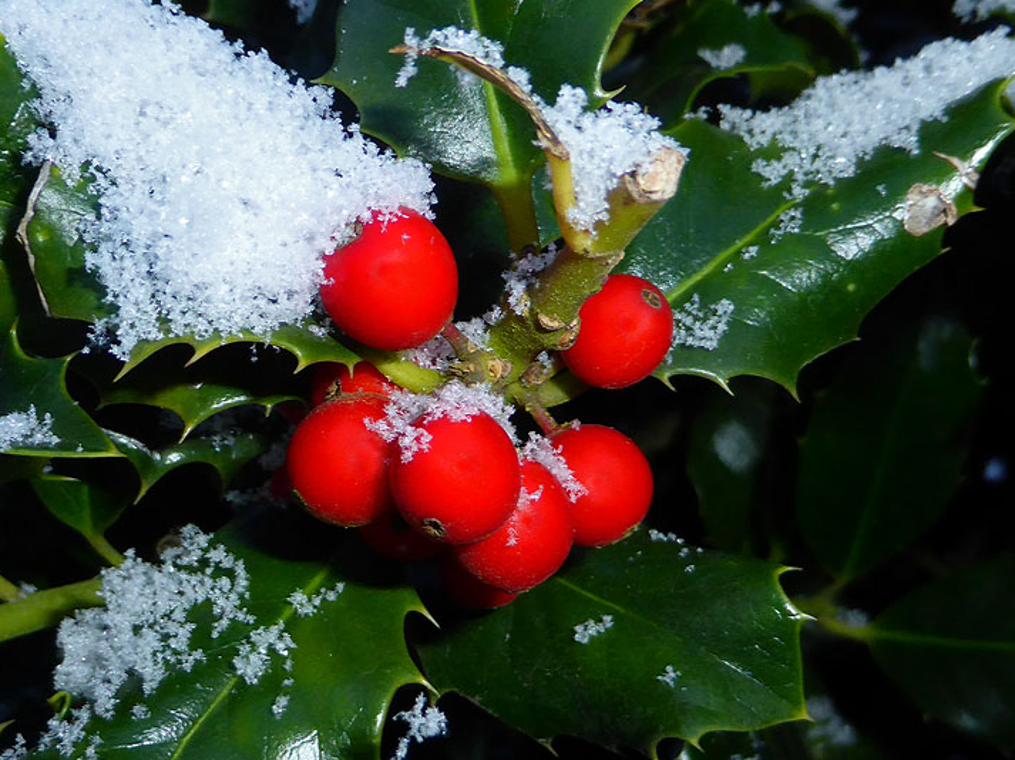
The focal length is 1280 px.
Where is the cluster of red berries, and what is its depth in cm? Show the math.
Position in the image: (469, 444)
Opposite edges: (321, 293), (625, 532)
Apparent span = √((625 − 321)² + (532 − 293)²) = 387 px
Real span ≈ 2.3 cm
Depth = focal length × real span ÷ apparent span = 1280 × 2.3 ÷ 387 = 7.6 cm
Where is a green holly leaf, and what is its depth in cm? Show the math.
Position in the image: (806, 261)
Opposite edges: (672, 306), (1014, 127)
Apparent span = √((1014 − 672)² + (306 − 127)²) = 386 px
Real span ≈ 2.7 cm
Depth = focal length × real span ÷ apparent span = 1280 × 2.7 ÷ 386 = 9.0 cm
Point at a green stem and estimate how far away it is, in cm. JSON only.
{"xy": [20, 618], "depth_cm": 9.3}
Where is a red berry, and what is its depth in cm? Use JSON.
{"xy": [392, 282], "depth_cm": 7.0}
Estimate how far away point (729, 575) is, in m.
0.087
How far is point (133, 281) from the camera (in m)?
0.077
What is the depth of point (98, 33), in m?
0.079
